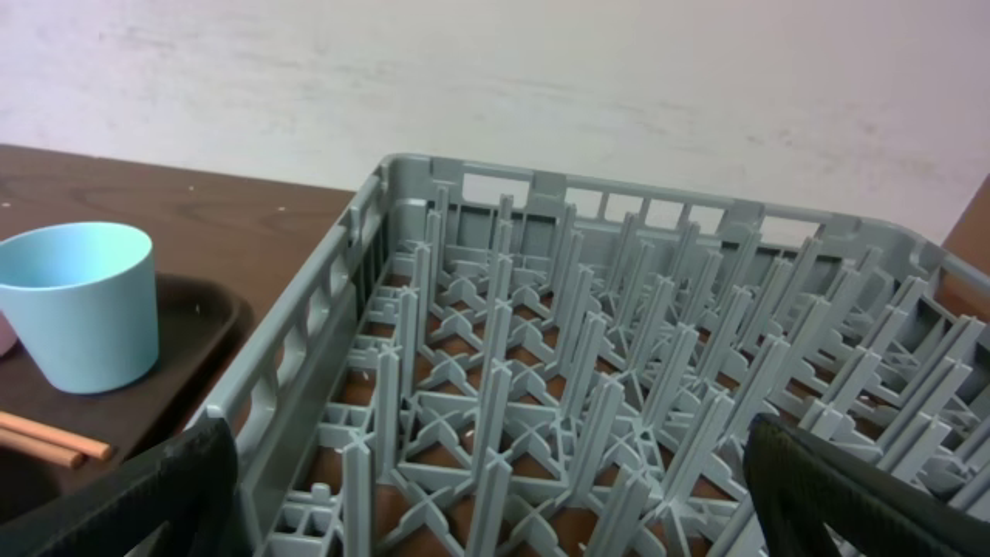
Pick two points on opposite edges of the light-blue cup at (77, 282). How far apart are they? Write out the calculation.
Actual size ≈ 10.1 cm
Opposite edges: (74, 223), (83, 391)
Apparent size = sqrt((83 - 74)^2 + (391 - 223)^2) = 168 px
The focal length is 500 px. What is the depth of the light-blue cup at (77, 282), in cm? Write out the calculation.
Distance from the camera = focal length * actual size / apparent size = 500 * 10.1 / 168 = 30.1 cm
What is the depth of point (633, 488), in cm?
19.1
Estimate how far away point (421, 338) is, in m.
0.35
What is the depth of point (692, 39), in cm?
52.3
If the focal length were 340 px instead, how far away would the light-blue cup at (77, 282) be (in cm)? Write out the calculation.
Distance from the camera = focal length * actual size / apparent size = 340 * 10.1 / 168 = 20.4 cm
